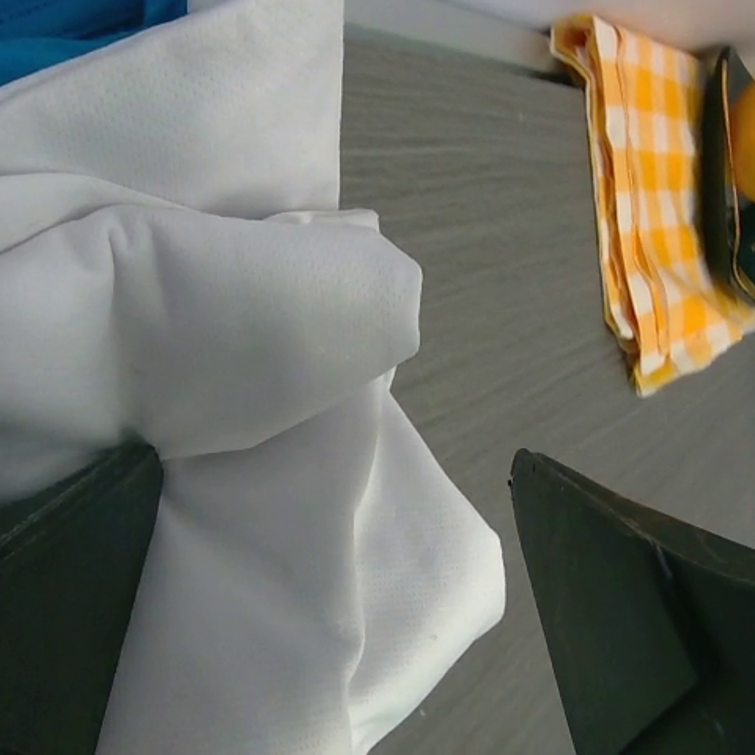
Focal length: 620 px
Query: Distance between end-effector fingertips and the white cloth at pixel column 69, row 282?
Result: It's 6.9 centimetres.
